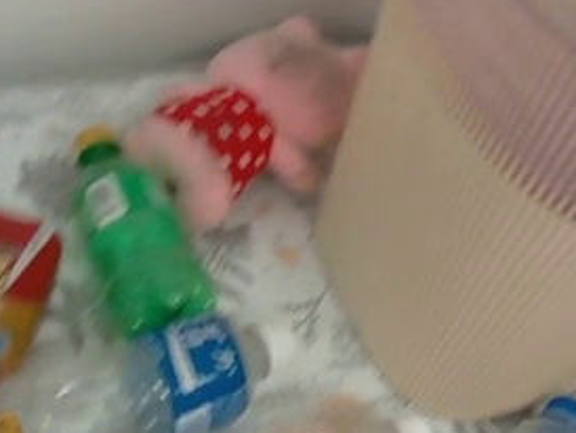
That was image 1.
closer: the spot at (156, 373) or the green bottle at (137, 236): spot at (156, 373)
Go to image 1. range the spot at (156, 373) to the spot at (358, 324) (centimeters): 16
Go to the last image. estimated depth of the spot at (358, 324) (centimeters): 55
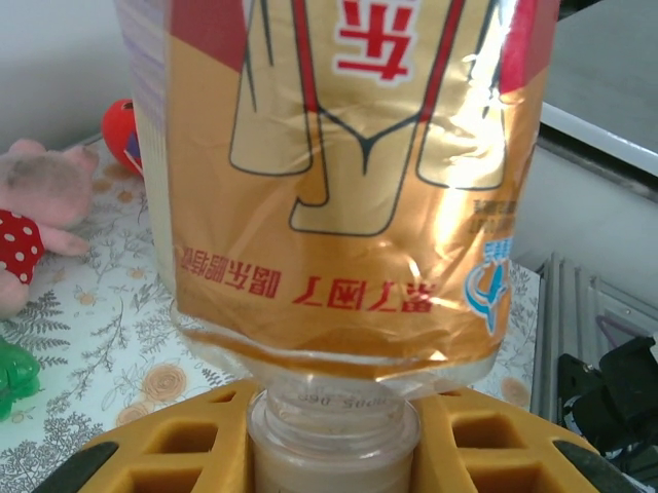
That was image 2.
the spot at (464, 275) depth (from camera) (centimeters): 7
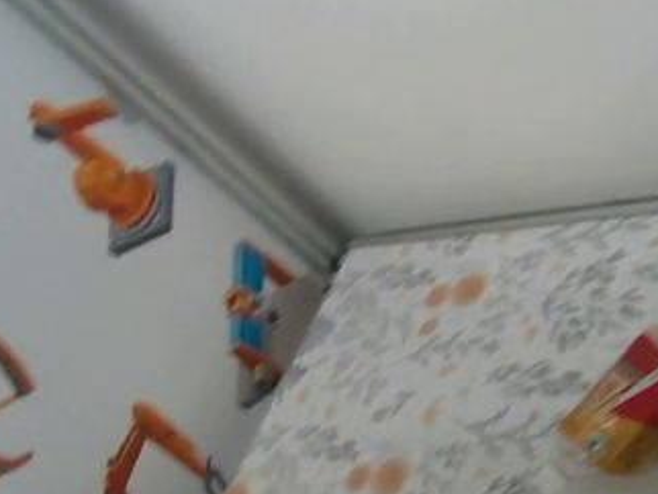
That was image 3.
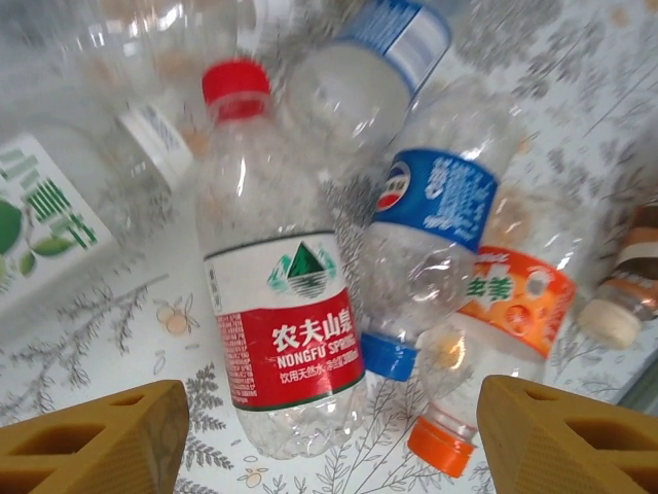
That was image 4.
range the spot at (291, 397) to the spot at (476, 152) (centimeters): 14
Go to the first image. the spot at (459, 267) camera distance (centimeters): 44
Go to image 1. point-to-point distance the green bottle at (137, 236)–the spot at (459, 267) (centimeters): 19
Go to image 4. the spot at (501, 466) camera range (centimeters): 8
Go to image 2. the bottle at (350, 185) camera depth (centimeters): 6
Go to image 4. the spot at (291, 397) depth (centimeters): 16
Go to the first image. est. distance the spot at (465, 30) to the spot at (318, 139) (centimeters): 24
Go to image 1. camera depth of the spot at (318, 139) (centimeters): 61
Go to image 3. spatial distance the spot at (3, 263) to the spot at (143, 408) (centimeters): 21
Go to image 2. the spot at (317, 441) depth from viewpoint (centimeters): 7
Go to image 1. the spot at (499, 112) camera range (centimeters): 38
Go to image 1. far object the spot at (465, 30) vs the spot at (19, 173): spot at (19, 173)
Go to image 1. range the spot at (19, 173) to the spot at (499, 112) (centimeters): 35
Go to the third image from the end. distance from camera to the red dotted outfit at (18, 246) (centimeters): 39
